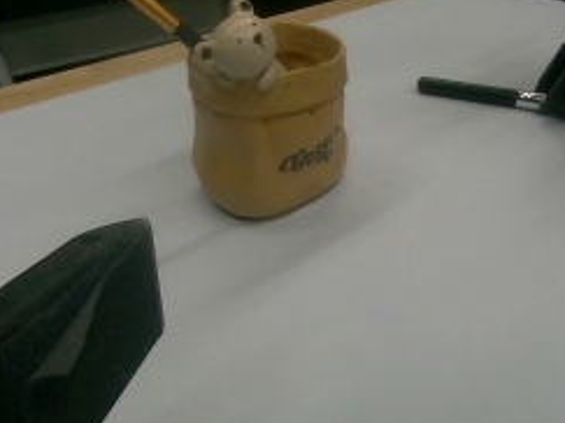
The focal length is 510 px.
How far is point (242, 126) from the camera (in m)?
0.23
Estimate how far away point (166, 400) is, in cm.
18.3
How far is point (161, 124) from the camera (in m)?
0.34
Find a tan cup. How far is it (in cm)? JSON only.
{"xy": [270, 140], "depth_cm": 23.6}
